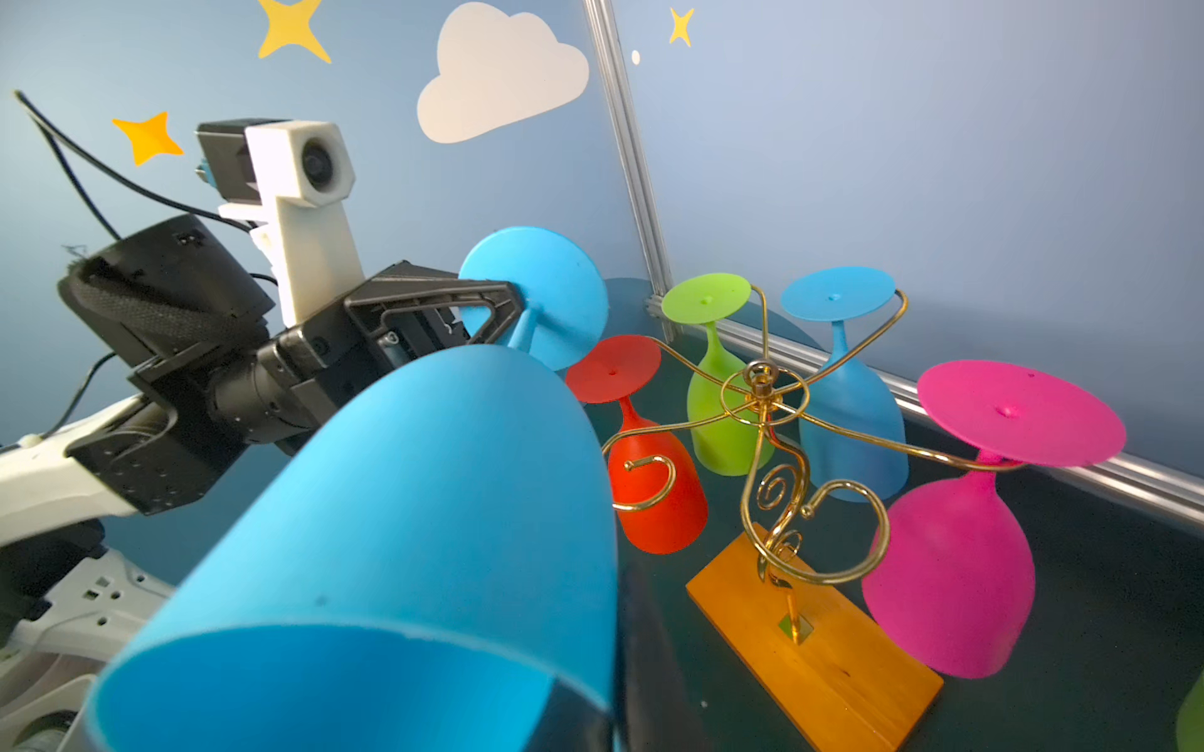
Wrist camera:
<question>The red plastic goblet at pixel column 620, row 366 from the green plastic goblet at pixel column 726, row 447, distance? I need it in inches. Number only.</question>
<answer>5.9</answer>
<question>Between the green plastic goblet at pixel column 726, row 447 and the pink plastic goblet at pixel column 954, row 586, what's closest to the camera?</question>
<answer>pink plastic goblet</answer>
